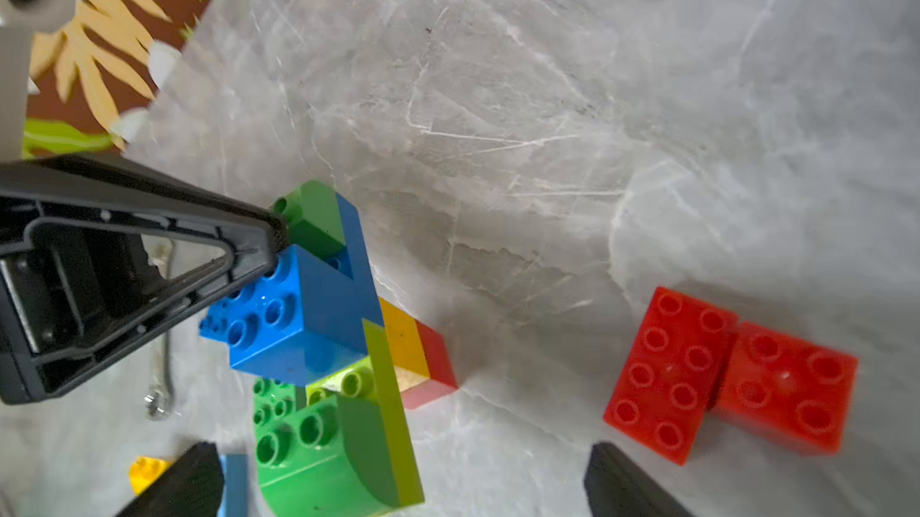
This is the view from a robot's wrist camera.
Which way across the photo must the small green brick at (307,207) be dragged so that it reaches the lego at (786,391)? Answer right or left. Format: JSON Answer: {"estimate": "right"}
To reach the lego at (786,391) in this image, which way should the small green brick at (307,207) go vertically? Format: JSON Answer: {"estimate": "down"}
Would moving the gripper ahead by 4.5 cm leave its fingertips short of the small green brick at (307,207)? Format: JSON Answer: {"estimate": true}
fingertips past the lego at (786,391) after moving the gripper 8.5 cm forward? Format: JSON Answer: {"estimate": true}
